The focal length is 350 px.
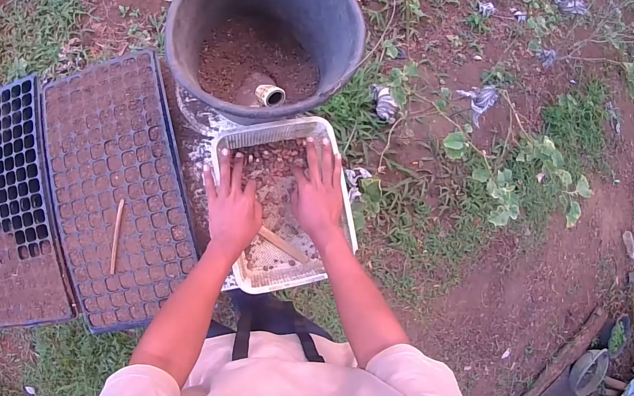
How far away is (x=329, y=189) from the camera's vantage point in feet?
1.921

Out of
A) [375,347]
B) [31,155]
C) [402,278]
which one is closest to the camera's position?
[375,347]

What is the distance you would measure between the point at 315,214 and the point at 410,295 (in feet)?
3.556

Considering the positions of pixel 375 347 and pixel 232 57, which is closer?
pixel 375 347

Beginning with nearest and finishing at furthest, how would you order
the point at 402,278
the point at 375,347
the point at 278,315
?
the point at 375,347 → the point at 278,315 → the point at 402,278

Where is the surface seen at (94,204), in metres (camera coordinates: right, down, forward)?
(-0.416, 0.017, 0.551)

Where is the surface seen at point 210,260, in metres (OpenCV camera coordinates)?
(-0.153, 0.092, 0.477)

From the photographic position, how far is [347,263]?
1.634 feet

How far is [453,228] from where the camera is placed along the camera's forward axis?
59.86 inches

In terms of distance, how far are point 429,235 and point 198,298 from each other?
4.149 ft

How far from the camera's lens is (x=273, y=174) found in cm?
66.4

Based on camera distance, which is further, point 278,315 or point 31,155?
point 278,315

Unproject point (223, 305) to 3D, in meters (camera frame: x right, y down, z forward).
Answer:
(-0.366, 0.434, 1.298)

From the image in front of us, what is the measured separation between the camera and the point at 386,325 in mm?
405

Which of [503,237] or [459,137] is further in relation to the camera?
[503,237]

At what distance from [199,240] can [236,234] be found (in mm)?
139

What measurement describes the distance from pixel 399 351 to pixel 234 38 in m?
0.616

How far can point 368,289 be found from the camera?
0.447m

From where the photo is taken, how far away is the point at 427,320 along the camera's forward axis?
152.5cm

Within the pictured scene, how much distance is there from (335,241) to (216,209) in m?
0.200

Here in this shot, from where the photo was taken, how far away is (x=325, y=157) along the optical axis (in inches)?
23.46

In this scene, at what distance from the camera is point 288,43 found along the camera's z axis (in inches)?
26.67

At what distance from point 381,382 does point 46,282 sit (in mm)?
631
